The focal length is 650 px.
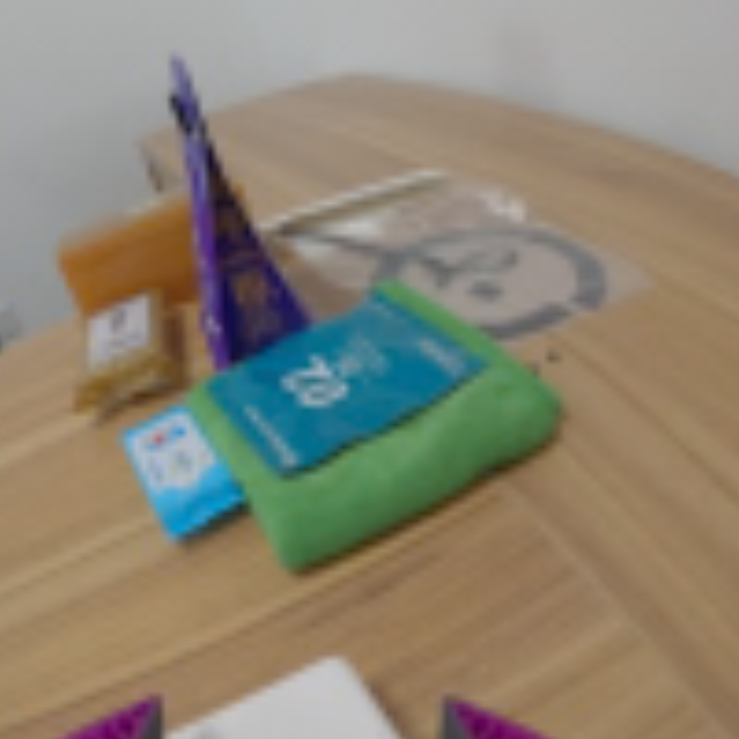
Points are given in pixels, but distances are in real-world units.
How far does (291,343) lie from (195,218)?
0.101 metres

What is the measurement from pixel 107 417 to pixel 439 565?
0.242 meters

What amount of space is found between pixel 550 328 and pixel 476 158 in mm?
356

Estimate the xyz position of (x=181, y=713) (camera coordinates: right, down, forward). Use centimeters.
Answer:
(-7.1, 13.0, 21.4)

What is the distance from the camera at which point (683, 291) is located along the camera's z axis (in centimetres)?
40.2

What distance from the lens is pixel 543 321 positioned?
0.390 meters

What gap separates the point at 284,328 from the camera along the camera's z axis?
0.389 metres

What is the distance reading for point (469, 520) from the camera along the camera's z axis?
27.5 centimetres

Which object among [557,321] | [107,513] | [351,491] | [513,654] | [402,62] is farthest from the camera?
[402,62]

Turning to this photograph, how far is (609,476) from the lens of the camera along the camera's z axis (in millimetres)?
281

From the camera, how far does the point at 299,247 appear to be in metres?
0.530

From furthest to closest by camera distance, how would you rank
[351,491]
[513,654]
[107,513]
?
1. [107,513]
2. [351,491]
3. [513,654]

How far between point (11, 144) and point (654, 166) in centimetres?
136.3

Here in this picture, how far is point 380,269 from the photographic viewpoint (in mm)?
471

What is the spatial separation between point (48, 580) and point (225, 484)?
0.347 ft

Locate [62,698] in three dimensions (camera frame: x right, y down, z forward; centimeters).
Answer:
(-12.7, 13.5, 22.3)

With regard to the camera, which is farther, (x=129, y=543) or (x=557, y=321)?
(x=557, y=321)

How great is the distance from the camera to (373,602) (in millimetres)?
247

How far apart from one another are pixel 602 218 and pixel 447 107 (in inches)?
18.29

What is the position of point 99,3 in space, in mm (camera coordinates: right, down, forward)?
(-597, -896, 1251)

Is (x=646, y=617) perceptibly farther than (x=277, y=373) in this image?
No

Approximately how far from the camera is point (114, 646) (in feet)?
0.799

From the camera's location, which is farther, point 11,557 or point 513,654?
point 11,557
